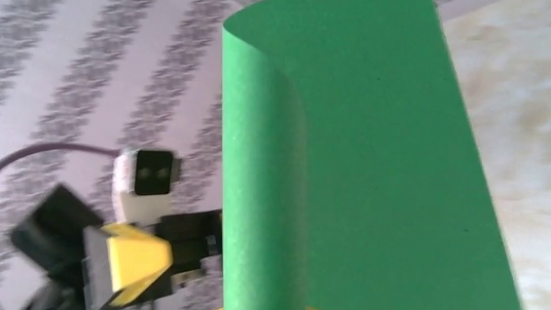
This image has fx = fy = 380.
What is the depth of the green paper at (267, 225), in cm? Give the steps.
Actual size: about 1.3 cm
Edges: (224, 225), (306, 225)
Apparent size = 306 - 224 = 82 px
Distance from the camera = focal length * actual size / apparent size = 380 * 1.3 / 82 = 6.0 cm
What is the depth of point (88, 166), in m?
0.74
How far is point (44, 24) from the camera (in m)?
0.72
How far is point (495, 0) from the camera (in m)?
0.64
